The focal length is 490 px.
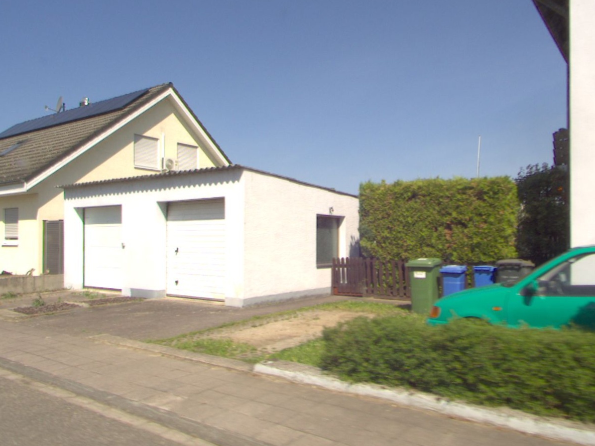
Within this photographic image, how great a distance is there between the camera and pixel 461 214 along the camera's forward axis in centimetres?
1072

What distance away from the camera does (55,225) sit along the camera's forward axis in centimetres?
1661

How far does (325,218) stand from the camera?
43.3 ft

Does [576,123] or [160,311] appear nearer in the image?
[576,123]

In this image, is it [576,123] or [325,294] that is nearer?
[576,123]

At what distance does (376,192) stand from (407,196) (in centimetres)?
84

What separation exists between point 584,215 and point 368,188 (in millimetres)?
4986

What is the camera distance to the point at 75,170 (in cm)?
1778

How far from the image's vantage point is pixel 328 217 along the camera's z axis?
13253mm

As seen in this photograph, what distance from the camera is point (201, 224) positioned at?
11.7 metres

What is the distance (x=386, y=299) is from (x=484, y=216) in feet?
10.3

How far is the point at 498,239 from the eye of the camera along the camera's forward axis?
33.7 feet

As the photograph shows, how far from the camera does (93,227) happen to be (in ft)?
47.7

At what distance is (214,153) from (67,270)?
31.3 ft

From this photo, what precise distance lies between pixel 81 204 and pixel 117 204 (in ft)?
5.57

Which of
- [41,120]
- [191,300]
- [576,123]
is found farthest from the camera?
[41,120]

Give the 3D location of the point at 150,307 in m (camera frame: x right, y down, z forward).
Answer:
(-3.10, 1.74, 10.66)

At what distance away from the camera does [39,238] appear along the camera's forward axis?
16825 mm

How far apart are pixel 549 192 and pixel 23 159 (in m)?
18.0

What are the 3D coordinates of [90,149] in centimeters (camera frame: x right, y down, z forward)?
(-738, -253, 1820)

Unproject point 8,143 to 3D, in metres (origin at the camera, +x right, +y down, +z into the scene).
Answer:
(-13.39, -3.55, 23.94)

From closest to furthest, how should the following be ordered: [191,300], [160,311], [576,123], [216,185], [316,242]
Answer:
[576,123] → [160,311] → [216,185] → [191,300] → [316,242]

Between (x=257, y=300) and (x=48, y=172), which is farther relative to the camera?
(x=48, y=172)
